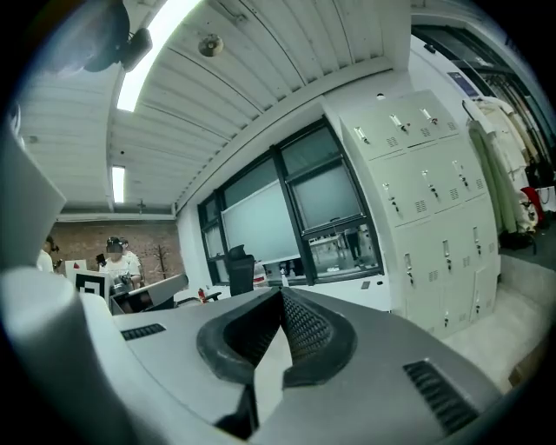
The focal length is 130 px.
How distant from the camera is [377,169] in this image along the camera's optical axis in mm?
667

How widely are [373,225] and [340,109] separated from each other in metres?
1.386

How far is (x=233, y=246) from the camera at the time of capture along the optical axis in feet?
8.218

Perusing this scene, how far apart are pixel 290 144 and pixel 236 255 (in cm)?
181.7

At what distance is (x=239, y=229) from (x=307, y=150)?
1.801 meters

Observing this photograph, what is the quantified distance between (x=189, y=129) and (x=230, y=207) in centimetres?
151.6

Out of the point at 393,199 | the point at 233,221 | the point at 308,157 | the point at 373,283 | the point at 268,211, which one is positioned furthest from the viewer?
the point at 233,221

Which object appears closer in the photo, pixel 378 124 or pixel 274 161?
pixel 378 124

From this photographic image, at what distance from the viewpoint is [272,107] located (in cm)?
150.6

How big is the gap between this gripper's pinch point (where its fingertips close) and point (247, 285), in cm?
151.9

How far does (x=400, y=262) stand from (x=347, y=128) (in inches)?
37.07

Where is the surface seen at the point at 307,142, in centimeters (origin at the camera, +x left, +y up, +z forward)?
(-39.8, 121.7, 178.8)

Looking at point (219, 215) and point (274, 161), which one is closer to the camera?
point (274, 161)

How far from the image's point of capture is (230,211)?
2524 millimetres

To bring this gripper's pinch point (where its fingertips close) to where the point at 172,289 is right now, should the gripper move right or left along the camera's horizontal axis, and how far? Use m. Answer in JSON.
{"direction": "left", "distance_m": 0.168}

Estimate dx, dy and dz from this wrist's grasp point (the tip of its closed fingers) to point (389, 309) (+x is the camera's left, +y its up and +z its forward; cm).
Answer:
(-75.8, -55.1, 54.1)

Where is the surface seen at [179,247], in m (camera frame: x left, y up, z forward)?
(2.970, -0.729, 3.250)

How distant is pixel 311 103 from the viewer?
4.309 feet

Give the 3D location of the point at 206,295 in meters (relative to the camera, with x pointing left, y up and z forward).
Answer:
(1.580, -1.561, 2.351)

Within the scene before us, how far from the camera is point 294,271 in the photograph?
1912 millimetres

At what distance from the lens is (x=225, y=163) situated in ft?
6.851

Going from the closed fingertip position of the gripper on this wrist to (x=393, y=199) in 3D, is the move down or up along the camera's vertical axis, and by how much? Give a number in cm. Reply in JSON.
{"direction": "up", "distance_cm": 18.8}

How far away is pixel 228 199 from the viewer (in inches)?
104.84

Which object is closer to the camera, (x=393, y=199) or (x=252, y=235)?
(x=393, y=199)

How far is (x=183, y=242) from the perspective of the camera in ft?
10.224

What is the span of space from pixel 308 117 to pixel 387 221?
5.541ft

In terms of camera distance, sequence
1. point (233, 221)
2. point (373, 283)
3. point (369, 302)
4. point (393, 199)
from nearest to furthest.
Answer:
point (393, 199) → point (369, 302) → point (373, 283) → point (233, 221)
